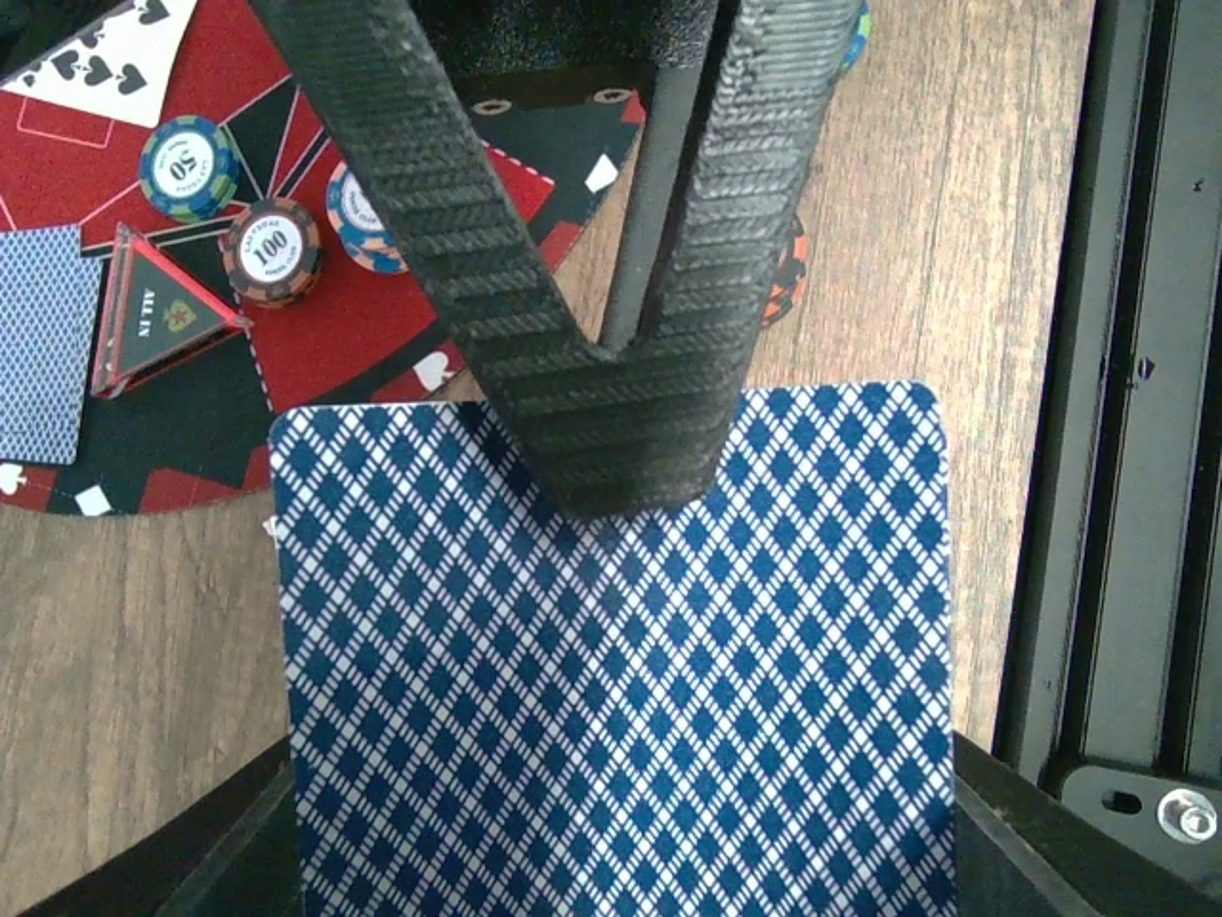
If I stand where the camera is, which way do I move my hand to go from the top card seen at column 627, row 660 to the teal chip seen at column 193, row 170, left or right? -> left
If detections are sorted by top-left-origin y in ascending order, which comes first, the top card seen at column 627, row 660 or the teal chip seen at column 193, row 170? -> the teal chip
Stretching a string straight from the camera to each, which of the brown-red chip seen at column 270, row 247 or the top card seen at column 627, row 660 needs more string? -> the brown-red chip
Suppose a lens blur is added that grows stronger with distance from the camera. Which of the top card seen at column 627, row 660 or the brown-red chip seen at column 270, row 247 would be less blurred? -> the top card
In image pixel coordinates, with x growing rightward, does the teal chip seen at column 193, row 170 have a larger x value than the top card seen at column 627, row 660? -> no
